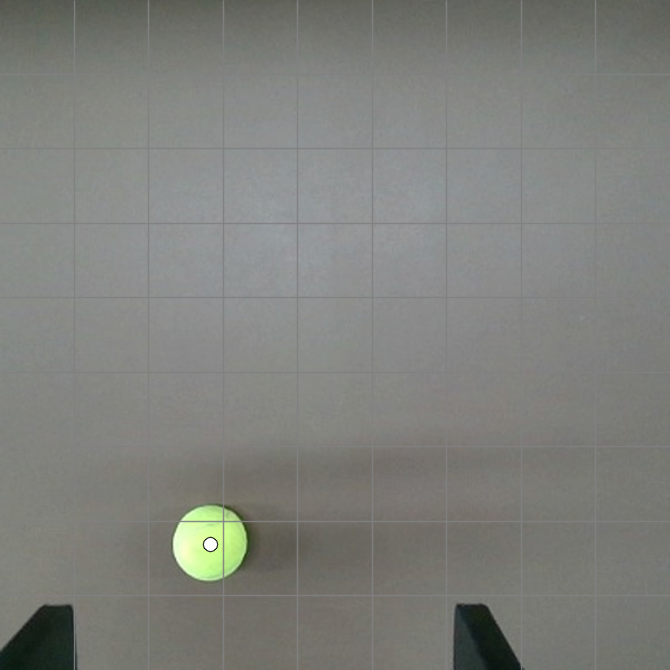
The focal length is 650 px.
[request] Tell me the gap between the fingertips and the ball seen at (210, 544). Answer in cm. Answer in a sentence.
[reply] The ball seen at (210, 544) is located 41.6 centimeters from the end effector's fingertips.
